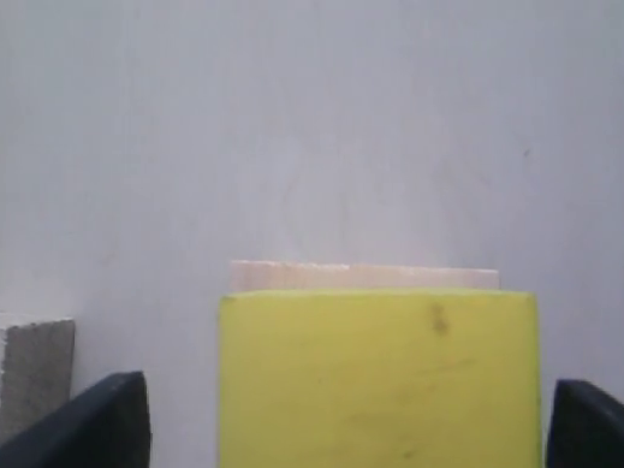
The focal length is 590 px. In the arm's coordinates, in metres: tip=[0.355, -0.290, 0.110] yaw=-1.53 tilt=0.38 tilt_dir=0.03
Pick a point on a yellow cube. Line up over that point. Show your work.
Yellow cube: pixel (376, 434)
Going straight down, the gripper lands at: (358, 419)
Offset right in the picture ≈ 0.003 m
Offset up in the picture ≈ 0.001 m
Picture right, in the arm's axes = (cos(yaw), sin(yaw)) = (cos(-1.53), sin(-1.53)) = (0.041, -0.999)
Picture up, in the arm's axes = (-sin(yaw), cos(yaw)) = (0.999, 0.041)
Move = offset right * picture right + offset up * picture up = 0.003 * (0.041, -0.999) + 0.001 * (0.999, 0.041) = (0.001, -0.003) m
Target = tip + move = (0.355, -0.290) + (0.001, -0.003) = (0.356, -0.293) m
Distance to move = sqrt(0.001^2 + (-0.003)^2) = 0.003 m
Lined up already (within 0.02 m)? 0.003 < 0.02, so yes
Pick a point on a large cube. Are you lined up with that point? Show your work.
Large cube: pixel (364, 274)
Going straight down, the gripper lands at: (358, 419)
Offset right in the picture ≈ 0.003 m
Offset up in the picture ≈ 0.029 m
Picture right, in the arm's axes = (cos(yaw), sin(yaw)) = (cos(-1.53), sin(-1.53)) = (0.041, -0.999)
Picture up, in the arm's axes = (-sin(yaw), cos(yaw)) = (0.999, 0.041)
Move = offset right * picture right + offset up * picture up = 0.003 * (0.041, -0.999) + 0.029 * (0.999, 0.041) = (0.029, -0.002) m
Target = tip + move = (0.355, -0.290) + (0.029, -0.002) = (0.384, -0.292) m
Distance to move = sqrt(0.029^2 + (-0.002)^2) = 0.029 m
Lined up (within 0.02 m)? 0.029 >= 0.02, so no
